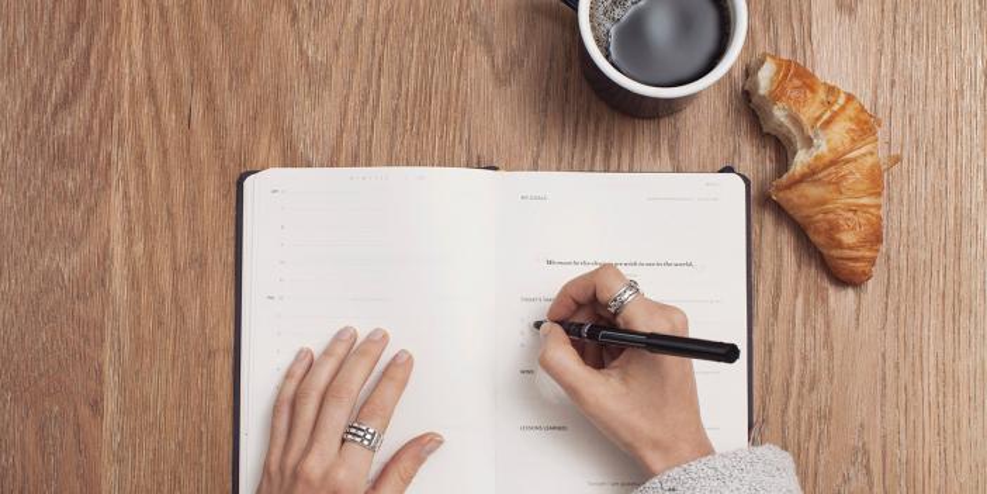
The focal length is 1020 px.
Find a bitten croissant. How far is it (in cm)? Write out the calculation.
Position in the image: (823, 162)
Edges: (781, 58), (868, 277)
Size in the image = √((868 - 781)² + (277 - 58)²) = 236 px
Real size ≈ 14.1 cm
Depth = focal length · real size / size in the image = 1020 · 14.1 / 236 = 60.9 cm
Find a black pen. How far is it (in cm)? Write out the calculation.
Position in the image: (650, 341)
Edges: (534, 324), (738, 355)
Size in the image = √((738 - 534)² + (355 - 324)²) = 206 px
Real size ≈ 10.9 cm
Depth = focal length · real size / size in the image = 1020 · 10.9 / 206 = 54.0 cm
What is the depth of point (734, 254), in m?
0.63
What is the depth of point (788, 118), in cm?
61.5
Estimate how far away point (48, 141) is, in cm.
64.2
